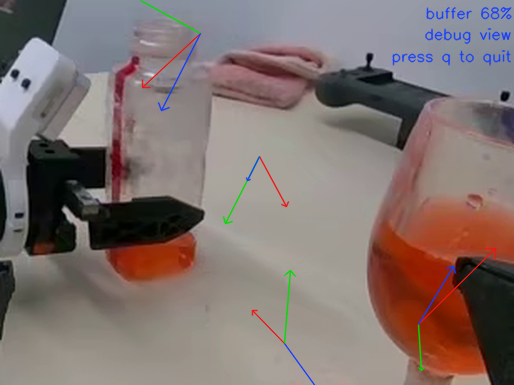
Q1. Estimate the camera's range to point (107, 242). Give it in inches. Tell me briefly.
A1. Around 14.7 in.

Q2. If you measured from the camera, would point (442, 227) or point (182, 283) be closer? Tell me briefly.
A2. Going with point (442, 227).

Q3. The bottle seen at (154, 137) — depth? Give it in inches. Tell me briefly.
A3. Somewhere near 15.3 in.

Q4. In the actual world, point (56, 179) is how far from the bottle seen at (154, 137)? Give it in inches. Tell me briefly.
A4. Approximately 2.5 in.

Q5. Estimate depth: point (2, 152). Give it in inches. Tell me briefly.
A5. Somewhere near 14.4 in.

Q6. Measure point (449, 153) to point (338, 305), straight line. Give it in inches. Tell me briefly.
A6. About 9.2 in.

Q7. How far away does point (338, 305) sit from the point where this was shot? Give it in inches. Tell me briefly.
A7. Around 17.4 in.

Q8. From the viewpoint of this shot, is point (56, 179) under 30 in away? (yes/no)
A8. Yes

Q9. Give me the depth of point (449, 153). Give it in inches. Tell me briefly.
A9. It's 9.0 in away.

